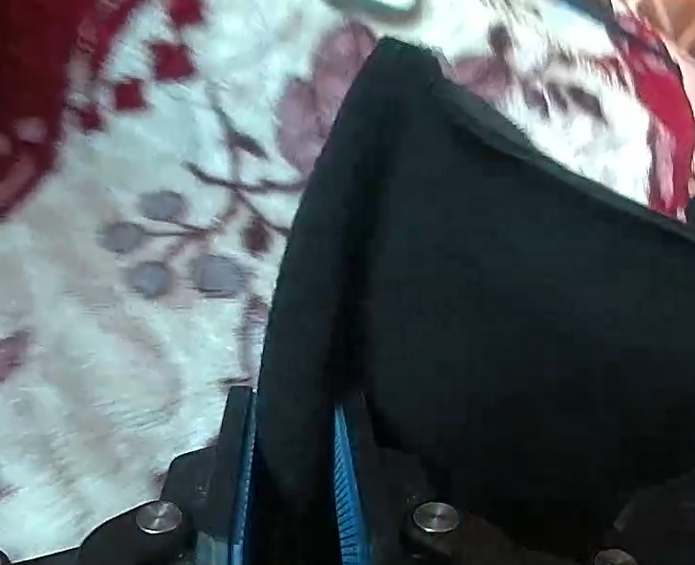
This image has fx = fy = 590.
In the actual world, the spot at (237, 415) is how far from the spot at (26, 257)? (in mm) A rough figure will do.
Answer: roughly 181 mm
What's the range from the camera to the spot at (34, 488)? (in mm) A rough figure will do.
Answer: roughly 170 mm
What depth would a depth sensor at the camera report for the spot at (237, 415)? (in mm) A rough figure will do.
Answer: roughly 105 mm
At what distance from the camera does the spot at (92, 155) appear? (in mm) A rough figure will do.
Answer: roughly 295 mm
Depth of the spot at (26, 257) from the viewer? (in mm) A rough figure will do.
Answer: roughly 234 mm
What distance is the spot at (302, 5) from the camera at? (in mm) A rough figure will do.
Answer: roughly 305 mm
